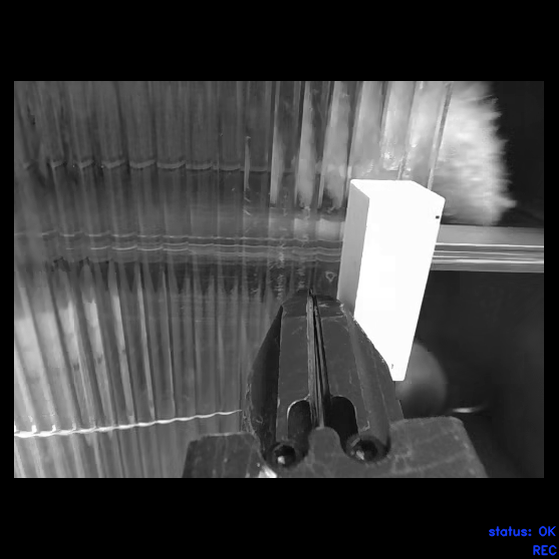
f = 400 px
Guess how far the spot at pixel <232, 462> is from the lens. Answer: 60 millimeters
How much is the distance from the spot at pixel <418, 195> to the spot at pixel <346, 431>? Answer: 60 millimeters
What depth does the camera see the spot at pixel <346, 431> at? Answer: 70 millimeters
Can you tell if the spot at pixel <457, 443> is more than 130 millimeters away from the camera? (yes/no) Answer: no
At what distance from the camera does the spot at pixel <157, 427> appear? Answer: 173 millimeters
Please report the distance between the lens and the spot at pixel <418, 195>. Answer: 98 millimeters
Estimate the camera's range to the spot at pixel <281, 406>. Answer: 70 millimeters
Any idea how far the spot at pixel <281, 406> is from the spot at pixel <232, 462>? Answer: 14 millimeters
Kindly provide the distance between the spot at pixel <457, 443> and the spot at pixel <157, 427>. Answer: 144 millimeters
